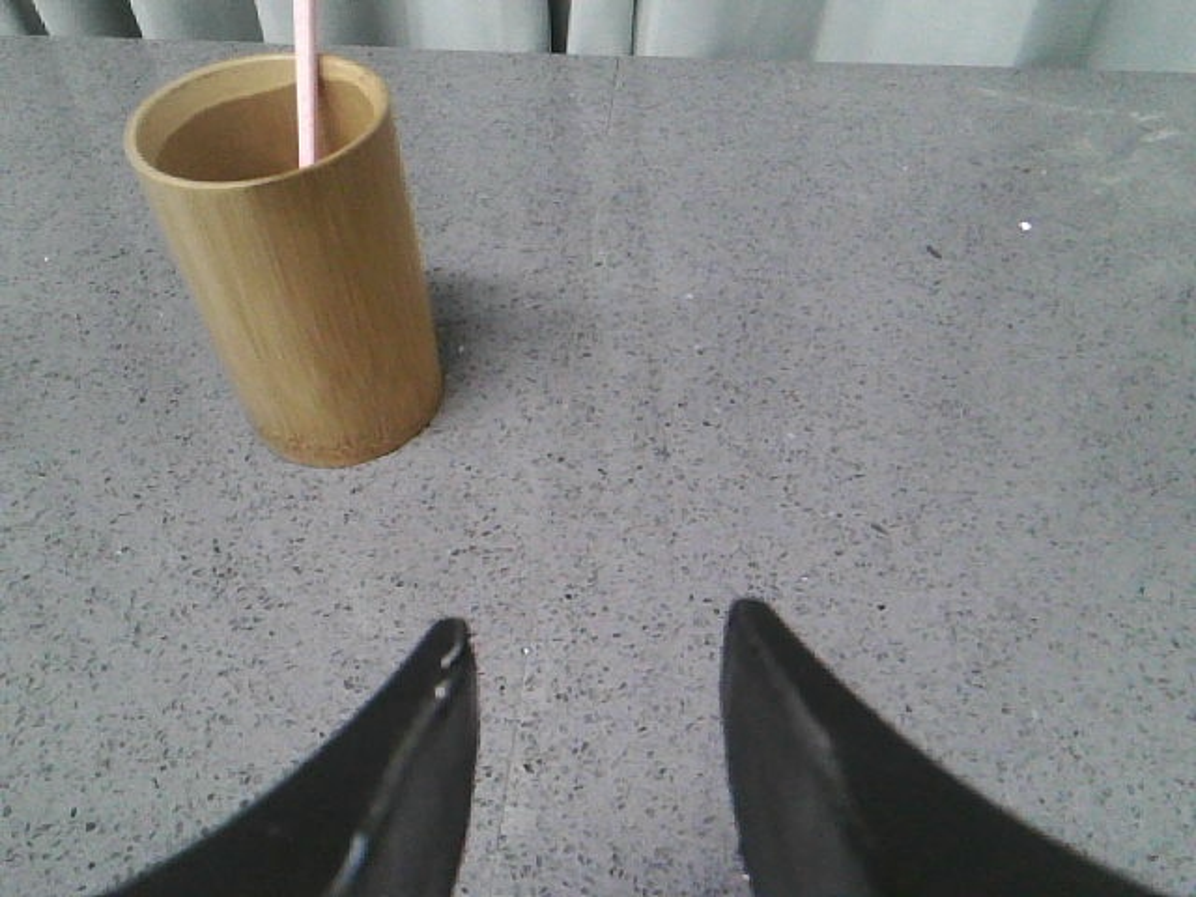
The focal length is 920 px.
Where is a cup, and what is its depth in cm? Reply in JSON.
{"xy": [301, 266], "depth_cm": 28.5}
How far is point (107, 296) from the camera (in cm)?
43.0
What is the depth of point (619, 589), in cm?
32.1
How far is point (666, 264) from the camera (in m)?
0.443
